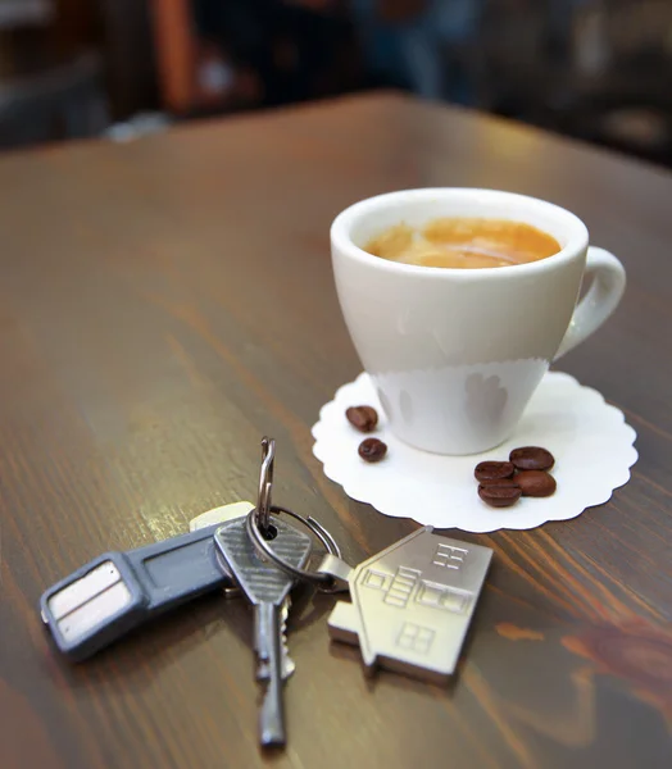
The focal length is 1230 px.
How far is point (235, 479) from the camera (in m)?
0.335
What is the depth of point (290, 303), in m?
0.450
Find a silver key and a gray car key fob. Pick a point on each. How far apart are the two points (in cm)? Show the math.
Silver key: pixel (266, 610), depth ≈ 27.6 cm
Gray car key fob: pixel (130, 590), depth ≈ 27.7 cm
Difference across the image ≈ 3.1 cm
Depth difference = 27.7 - 27.6 = 0.1 cm
Straight-line distance = sqrt(difference across the image^2 + depth difference^2) = sqrt(3.1^2 + 0.1^2) = 3.1 cm
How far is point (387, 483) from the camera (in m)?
0.327
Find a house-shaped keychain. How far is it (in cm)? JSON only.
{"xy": [413, 604], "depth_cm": 27.7}
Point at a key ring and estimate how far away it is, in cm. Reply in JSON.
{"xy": [285, 565], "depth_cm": 28.1}
